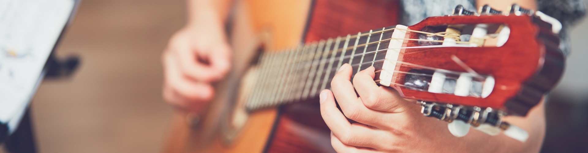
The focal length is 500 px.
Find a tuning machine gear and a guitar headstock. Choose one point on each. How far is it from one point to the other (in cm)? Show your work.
Tuning machine gear: at (471, 119), depth ≈ 41.5 cm
Guitar headstock: at (476, 63), depth ≈ 41.3 cm
Gap across the image ≈ 4.7 cm
Depth gap = 41.5 − 41.3 = 0.2 cm
Straight-line distance = √(gap across the image² + depth gap²) = √(4.7² + 0.2²) = 4.7 cm
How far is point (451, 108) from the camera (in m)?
0.419
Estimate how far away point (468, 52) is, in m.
0.418
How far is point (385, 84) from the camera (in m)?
0.454
